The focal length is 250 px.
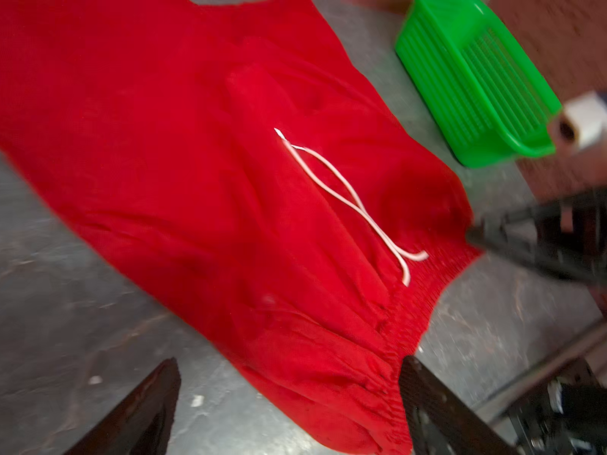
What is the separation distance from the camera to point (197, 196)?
0.861ft

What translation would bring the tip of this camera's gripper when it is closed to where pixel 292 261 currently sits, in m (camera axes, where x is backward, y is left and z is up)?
(-0.165, 0.006, 0.018)

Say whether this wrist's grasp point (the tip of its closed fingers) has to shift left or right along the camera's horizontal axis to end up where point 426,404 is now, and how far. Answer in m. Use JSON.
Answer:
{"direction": "right", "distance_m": 0.043}

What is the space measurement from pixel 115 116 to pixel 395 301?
0.36 metres

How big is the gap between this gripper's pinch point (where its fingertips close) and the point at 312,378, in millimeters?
159

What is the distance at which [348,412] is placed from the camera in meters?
0.24

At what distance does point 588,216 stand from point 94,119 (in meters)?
0.44

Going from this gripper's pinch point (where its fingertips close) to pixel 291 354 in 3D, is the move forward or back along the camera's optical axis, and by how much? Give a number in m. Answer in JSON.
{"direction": "forward", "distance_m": 0.135}

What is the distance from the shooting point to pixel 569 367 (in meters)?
0.41

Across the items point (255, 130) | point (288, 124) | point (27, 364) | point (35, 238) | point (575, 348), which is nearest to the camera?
point (27, 364)

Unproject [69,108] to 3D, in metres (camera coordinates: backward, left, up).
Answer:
(-0.238, 0.231, 0.110)

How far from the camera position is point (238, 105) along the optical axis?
29.3cm

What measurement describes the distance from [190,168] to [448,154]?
461mm

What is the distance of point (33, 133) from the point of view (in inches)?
8.64

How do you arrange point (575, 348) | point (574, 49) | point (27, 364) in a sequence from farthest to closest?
point (574, 49)
point (575, 348)
point (27, 364)

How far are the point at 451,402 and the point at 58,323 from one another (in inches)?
10.40

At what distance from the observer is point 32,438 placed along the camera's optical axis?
166 millimetres

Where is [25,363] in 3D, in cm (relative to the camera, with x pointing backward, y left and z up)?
(-17.7, 20.4, -9.3)

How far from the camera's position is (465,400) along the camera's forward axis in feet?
1.05

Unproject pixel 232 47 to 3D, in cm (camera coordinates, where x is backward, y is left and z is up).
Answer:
(-35.3, 10.0, 23.7)

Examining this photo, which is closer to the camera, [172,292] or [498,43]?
[172,292]

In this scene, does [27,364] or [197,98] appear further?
[197,98]

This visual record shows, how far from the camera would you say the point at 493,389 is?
1.130ft

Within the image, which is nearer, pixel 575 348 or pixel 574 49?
pixel 575 348

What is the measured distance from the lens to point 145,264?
8.66 inches

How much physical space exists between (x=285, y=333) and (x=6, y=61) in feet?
1.17
